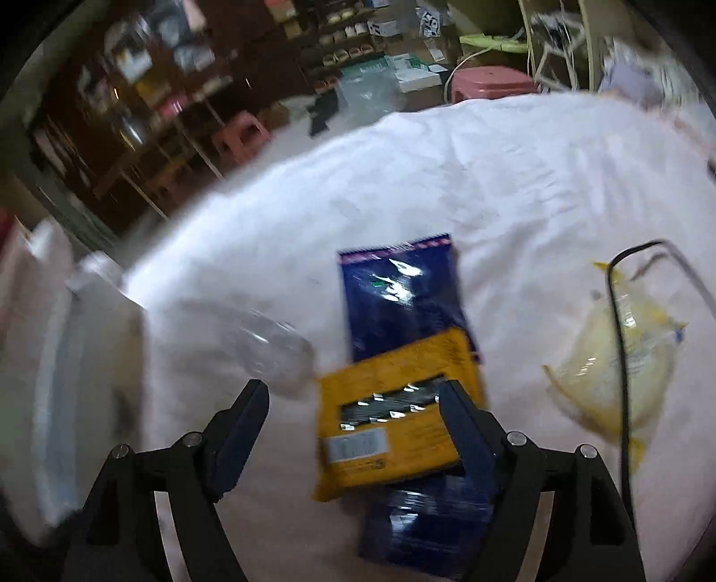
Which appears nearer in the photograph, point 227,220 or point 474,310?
point 474,310

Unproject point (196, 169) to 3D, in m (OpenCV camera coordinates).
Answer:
(-1.089, -1.004, 1.502)

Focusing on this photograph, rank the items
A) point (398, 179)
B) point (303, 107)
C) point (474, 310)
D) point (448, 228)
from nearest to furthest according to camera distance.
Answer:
point (474, 310), point (448, 228), point (398, 179), point (303, 107)

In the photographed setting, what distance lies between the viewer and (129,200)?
1.677 m

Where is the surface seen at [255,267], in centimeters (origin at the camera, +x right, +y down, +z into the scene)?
(-8.7, -4.2, 23.4)

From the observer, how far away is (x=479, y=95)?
1.625 ft

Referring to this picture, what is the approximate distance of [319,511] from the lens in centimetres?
12.6

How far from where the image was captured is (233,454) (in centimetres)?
7.0

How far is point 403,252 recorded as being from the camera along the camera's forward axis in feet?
0.564

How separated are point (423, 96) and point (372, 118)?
0.250 meters

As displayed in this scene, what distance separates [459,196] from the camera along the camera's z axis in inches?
7.48

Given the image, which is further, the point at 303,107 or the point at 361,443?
the point at 303,107

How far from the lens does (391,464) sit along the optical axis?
0.345ft

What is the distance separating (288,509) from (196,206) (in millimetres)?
1667

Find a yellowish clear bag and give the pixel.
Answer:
(613,358)

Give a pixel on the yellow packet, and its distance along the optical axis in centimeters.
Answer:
(394,421), 11.7 centimeters

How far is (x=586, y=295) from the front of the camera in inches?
4.85

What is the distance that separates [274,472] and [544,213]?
25.3cm

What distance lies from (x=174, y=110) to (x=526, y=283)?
164.5 cm
